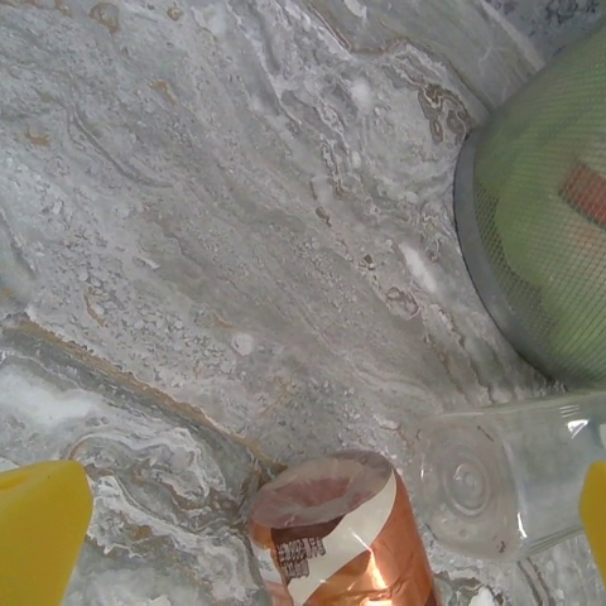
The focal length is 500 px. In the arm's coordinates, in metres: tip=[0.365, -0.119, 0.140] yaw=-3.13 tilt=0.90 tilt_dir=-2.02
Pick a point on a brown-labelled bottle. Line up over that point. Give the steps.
Brown-labelled bottle: pixel (340, 537)
Where the gripper would land: (180, 481)
Gap right in the image ≈ 0.038 m
Gap up in the image ≈ -0.015 m
Image right, in the arm's axes = (cos(yaw), sin(yaw)) = (cos(-3.13), sin(-3.13)) = (-1.000, -0.012)
Image up, in the arm's axes = (-sin(yaw), cos(yaw)) = (0.012, -1.000)
Move = gap right × image right + gap up × image up = 0.038 × (-1.000, -0.012) + (-0.015) × (0.012, -1.000) = (-0.038, 0.015) m
New position = tip + move = (0.365, -0.119) + (-0.038, 0.015) = (0.327, -0.104) m
Length of the move = √((-0.038)² + 0.015²) = 0.041 m
Lined up before the move (within 0.02 m)? 0.041 ≥ 0.02, so no
